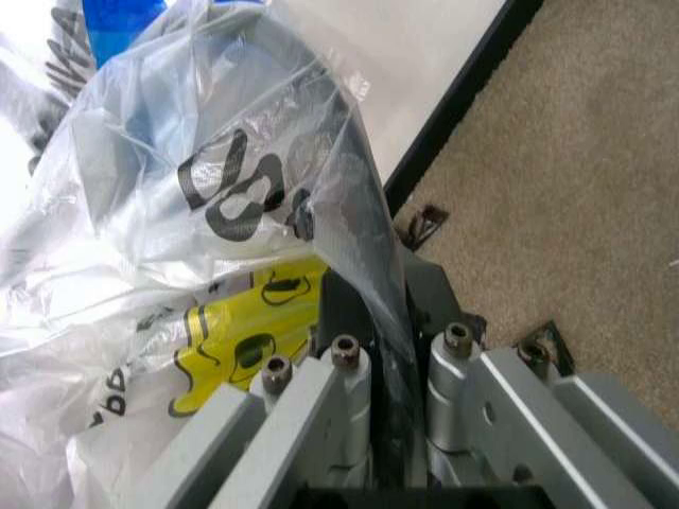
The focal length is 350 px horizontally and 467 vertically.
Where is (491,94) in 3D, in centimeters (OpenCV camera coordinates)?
(21.2, -16.7, 46.8)

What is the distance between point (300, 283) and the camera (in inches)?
4.96

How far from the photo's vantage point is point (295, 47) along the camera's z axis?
0.110 metres

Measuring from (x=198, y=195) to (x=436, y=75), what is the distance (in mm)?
426

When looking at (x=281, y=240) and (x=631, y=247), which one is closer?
(x=281, y=240)

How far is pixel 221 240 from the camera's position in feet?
0.380

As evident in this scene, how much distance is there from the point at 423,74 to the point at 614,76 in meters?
0.207

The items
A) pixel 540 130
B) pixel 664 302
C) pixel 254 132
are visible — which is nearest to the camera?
pixel 254 132

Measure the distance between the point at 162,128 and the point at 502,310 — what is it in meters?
0.389

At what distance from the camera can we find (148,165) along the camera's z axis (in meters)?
0.124

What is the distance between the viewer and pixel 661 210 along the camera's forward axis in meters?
0.312

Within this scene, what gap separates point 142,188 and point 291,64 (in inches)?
2.51

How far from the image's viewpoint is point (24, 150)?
0.317m

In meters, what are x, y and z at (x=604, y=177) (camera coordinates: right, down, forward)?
(0.277, -0.063, 0.353)

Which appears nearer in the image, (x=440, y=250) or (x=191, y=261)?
(x=191, y=261)

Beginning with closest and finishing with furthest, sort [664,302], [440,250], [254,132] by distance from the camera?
[254,132]
[664,302]
[440,250]

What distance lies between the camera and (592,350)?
1.084 feet

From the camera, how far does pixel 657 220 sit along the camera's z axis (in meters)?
0.312

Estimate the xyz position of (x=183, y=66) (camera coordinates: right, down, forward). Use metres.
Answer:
(-0.053, -0.049, 0.117)

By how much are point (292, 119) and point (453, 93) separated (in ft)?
1.421

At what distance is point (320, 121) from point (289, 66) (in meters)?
0.018

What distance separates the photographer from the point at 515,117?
1.441ft

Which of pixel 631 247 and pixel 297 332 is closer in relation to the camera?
pixel 297 332
